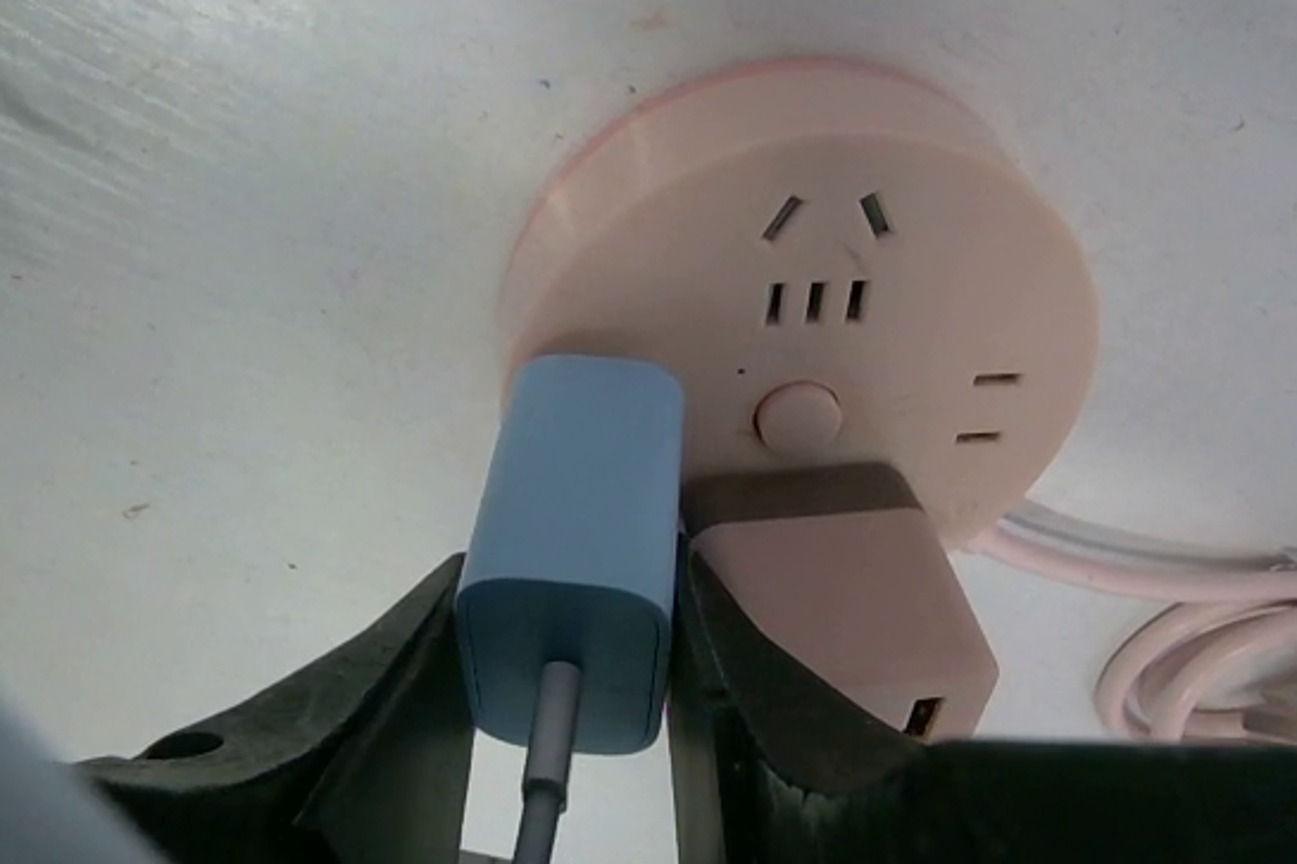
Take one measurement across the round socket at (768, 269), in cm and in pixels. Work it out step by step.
Real size ≈ 9.1 cm
Endpoints: (536, 210), (1094, 352)
Size in the image = √((1094 − 536)² + (352 − 210)²) = 576 px
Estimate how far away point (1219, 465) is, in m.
0.20
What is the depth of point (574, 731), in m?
0.08
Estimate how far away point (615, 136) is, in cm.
14.4
